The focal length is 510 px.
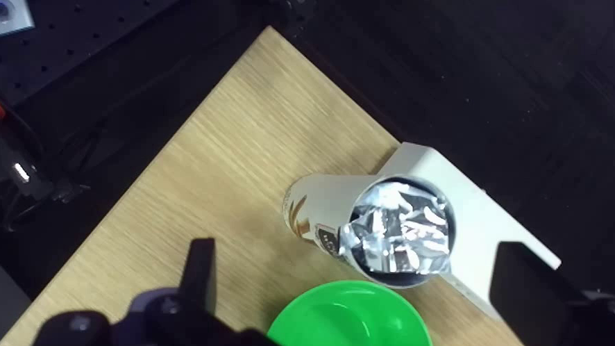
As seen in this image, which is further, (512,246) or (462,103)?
(462,103)

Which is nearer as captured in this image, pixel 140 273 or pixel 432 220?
pixel 432 220

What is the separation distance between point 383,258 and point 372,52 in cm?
129.0

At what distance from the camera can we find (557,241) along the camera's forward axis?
1690 millimetres

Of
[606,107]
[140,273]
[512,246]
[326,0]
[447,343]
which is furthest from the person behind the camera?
[606,107]

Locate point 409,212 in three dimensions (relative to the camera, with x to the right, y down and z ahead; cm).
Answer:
(6.1, 2.4, 31.2)

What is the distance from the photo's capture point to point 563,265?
169.5 cm

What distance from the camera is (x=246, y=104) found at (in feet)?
1.591

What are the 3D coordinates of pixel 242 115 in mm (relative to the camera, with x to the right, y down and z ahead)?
(-62, -54, 484)

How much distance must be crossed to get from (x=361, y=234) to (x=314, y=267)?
212 mm

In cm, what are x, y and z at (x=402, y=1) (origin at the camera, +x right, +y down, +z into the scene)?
(27.5, -49.9, 154.6)

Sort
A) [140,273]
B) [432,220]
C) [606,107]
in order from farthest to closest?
[606,107] → [140,273] → [432,220]

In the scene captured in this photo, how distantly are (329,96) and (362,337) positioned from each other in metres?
0.243

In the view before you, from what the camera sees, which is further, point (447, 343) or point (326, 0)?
point (326, 0)

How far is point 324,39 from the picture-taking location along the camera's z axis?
1.485 m

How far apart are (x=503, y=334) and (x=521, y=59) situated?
4.224ft

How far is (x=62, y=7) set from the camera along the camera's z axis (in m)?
0.406

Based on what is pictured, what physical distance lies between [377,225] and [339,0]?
1.306m

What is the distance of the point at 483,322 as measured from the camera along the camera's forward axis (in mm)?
552

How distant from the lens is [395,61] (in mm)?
1539

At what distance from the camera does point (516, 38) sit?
5.387 ft

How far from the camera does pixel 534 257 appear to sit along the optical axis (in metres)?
0.147

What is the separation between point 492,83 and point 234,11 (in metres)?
1.329
